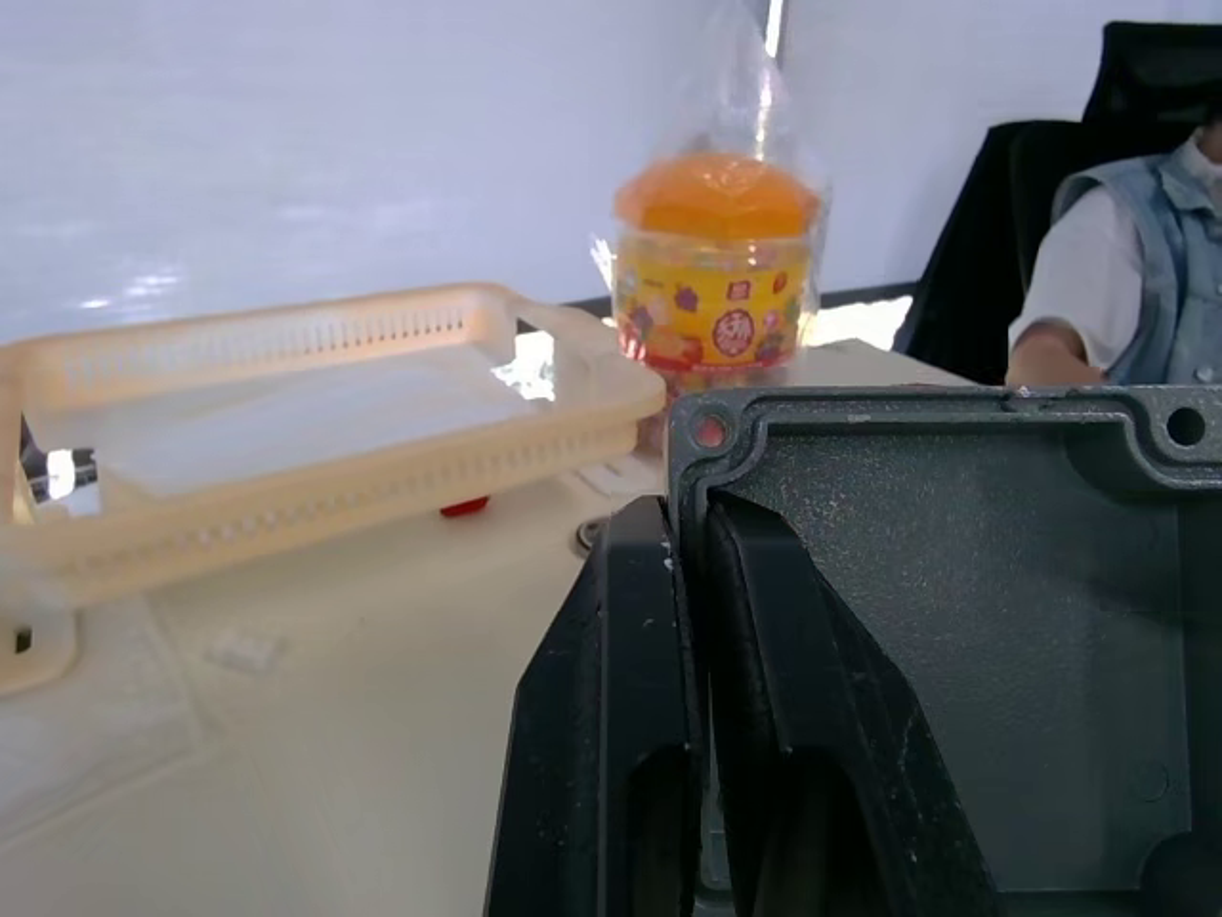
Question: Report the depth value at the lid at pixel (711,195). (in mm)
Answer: 511 mm

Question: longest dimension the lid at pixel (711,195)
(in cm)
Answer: 14.7 cm

